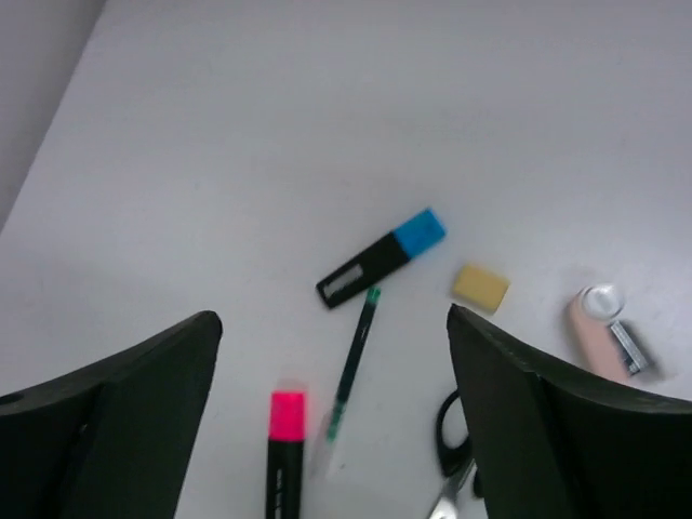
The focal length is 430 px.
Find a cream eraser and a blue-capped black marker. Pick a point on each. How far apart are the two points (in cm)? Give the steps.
Cream eraser: at (481, 287), depth ~ 28.8 cm
Blue-capped black marker: at (414, 237), depth ~ 30.9 cm
Difference in the image plane ~ 5.5 cm
Depth difference = 30.9 - 28.8 = 2.1 cm
Straight-line distance = sqrt(difference in the image plane**2 + depth difference**2) = sqrt(5.5**2 + 2.1**2) = 5.9 cm
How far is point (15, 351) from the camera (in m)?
0.42
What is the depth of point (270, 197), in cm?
37.6
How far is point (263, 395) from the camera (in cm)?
32.9
